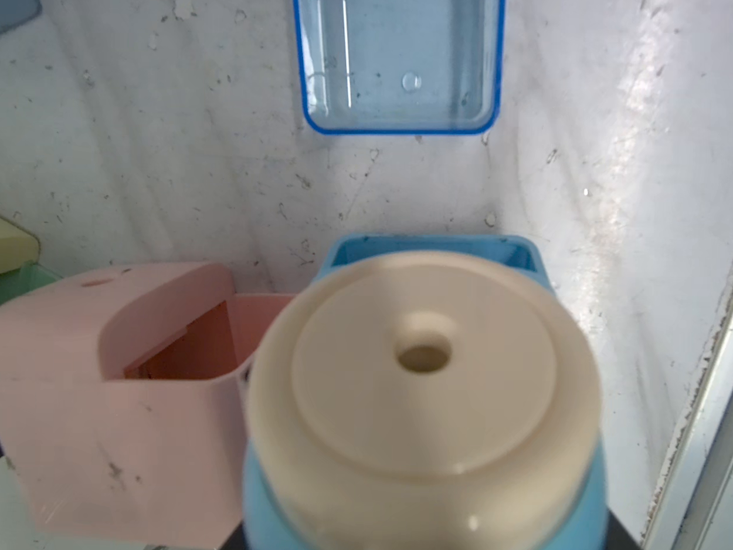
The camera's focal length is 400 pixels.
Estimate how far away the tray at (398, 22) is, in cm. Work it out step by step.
Physical span ~ 6.2 cm
Edges: (294, 18), (504, 18)
Apparent span = 504 - 294 = 210 px
Depth = focal length * physical span / apparent span = 400 * 6.2 / 210 = 11.8 cm
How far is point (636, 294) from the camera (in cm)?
13.0
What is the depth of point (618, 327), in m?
0.133
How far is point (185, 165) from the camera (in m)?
0.133
